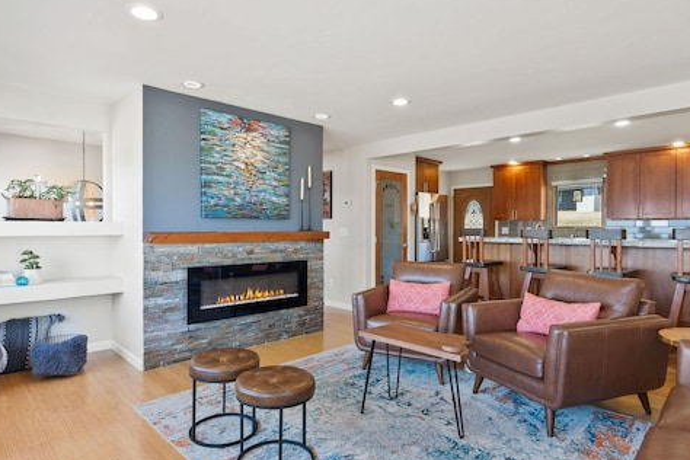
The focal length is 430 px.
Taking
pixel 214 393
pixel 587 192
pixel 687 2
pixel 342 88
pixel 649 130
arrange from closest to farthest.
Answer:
1. pixel 687 2
2. pixel 214 393
3. pixel 342 88
4. pixel 649 130
5. pixel 587 192

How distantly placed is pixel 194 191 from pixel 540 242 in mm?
3645

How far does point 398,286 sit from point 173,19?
2691mm

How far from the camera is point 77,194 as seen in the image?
383 centimetres

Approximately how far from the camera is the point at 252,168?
428cm

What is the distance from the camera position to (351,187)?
6235mm

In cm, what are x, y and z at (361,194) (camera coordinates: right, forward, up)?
(23, 611, 51)

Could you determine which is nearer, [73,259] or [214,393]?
[214,393]

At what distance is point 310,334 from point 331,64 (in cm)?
290

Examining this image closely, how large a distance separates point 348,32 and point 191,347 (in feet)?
9.59

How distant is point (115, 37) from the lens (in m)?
2.59

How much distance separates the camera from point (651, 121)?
18.0 feet

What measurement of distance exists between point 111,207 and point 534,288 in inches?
177

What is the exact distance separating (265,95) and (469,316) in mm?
2520

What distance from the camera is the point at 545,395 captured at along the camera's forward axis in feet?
8.14

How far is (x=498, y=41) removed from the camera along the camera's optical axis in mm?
2716

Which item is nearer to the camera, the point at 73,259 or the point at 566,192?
the point at 73,259

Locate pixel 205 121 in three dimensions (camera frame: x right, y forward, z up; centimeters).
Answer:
(-129, 390, 100)

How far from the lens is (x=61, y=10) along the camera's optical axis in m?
2.27

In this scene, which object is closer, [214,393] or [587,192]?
[214,393]

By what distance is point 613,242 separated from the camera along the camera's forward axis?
4.44 metres

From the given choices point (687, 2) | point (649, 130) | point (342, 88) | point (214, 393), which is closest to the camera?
point (687, 2)

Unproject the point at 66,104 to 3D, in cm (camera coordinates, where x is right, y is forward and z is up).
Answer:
(-253, 376, 114)
